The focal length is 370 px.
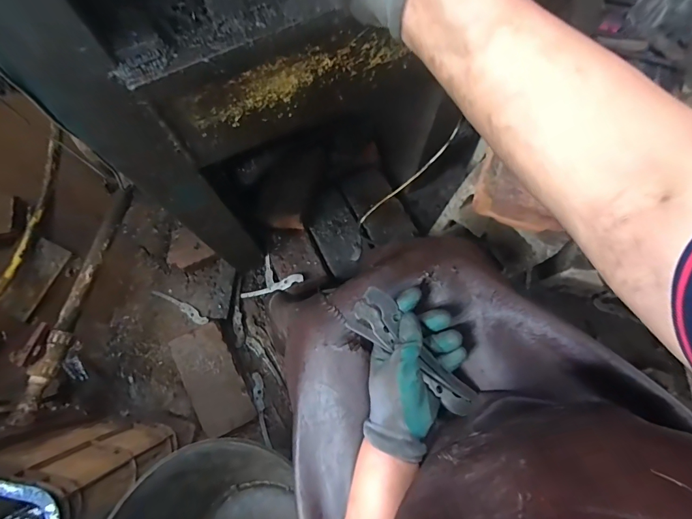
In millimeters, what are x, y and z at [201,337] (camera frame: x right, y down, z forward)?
(-333, 179, 858)

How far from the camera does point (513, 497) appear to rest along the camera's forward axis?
8.78 inches

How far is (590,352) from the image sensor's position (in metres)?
0.39

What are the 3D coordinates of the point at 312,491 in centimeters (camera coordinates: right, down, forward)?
(-3.7, 25.1, 40.3)

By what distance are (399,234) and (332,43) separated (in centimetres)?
55.7

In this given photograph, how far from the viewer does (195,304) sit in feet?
3.04

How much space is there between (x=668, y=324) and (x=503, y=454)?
13.1 centimetres

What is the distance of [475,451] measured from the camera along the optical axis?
11.25 inches

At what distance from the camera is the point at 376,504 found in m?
0.34

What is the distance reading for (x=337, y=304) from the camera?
0.45m

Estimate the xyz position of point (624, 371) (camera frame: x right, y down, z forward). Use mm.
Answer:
(278, 112, 372)

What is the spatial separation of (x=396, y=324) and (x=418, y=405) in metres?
0.09

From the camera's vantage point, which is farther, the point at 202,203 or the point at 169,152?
the point at 202,203

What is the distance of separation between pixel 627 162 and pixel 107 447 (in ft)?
2.70

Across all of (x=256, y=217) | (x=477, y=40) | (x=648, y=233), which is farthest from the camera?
(x=256, y=217)

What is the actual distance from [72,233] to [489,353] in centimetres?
117.9

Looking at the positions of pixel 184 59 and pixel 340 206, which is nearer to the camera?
pixel 184 59

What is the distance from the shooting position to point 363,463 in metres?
0.37

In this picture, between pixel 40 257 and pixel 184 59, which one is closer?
pixel 184 59

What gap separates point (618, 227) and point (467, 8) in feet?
0.53

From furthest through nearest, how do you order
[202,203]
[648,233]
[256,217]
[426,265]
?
[256,217] > [202,203] > [426,265] > [648,233]

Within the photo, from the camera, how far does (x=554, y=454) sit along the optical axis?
0.752 ft

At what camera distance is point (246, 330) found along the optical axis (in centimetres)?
91.0
